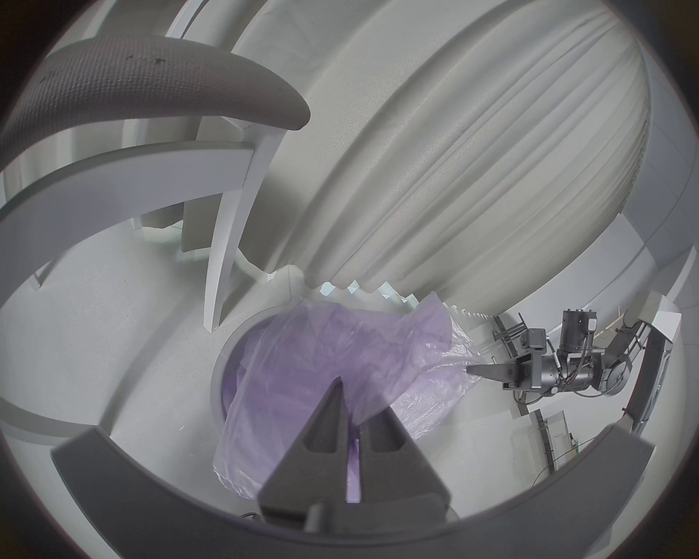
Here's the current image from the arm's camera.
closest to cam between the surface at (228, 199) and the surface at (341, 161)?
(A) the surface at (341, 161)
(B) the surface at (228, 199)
B
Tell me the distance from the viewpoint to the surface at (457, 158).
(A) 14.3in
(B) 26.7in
A
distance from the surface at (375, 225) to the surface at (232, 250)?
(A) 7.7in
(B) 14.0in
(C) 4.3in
B
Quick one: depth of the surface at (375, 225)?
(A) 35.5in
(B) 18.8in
B
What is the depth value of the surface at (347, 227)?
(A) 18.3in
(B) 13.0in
A
